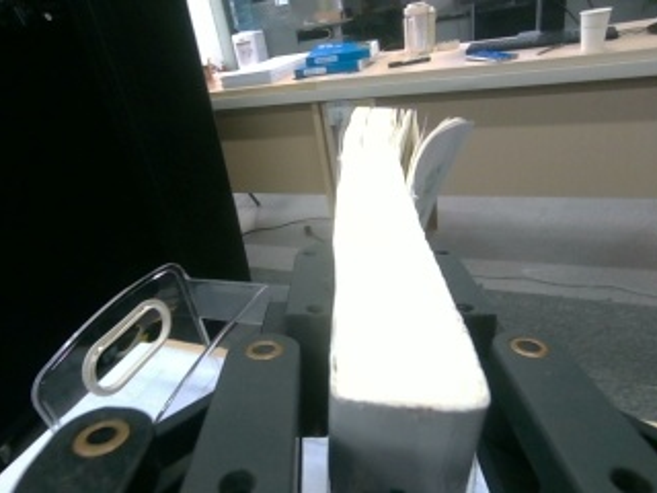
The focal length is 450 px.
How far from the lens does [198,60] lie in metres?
1.188

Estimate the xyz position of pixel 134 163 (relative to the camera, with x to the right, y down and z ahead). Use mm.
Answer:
(-591, -254, 1363)

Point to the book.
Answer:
[391,255]

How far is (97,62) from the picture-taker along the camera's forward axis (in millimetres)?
1220

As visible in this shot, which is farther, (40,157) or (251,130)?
(251,130)

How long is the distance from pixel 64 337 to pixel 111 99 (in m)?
0.706

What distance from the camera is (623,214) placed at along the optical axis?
1.847m

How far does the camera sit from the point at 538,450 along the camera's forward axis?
2.21 inches

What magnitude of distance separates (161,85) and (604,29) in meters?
1.212

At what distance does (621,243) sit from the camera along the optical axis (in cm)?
167.3

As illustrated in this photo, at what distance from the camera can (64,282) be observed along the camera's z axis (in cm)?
128.2

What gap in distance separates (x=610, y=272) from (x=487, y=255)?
16.51 inches

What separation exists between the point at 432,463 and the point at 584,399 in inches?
0.90

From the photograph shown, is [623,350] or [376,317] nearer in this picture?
[376,317]

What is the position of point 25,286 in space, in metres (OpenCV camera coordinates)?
(-0.805, 0.107, 1.186)

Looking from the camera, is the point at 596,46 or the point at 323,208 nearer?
the point at 596,46

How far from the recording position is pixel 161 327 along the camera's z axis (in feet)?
1.180

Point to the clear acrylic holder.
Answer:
(144, 329)

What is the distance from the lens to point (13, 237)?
3.739 ft
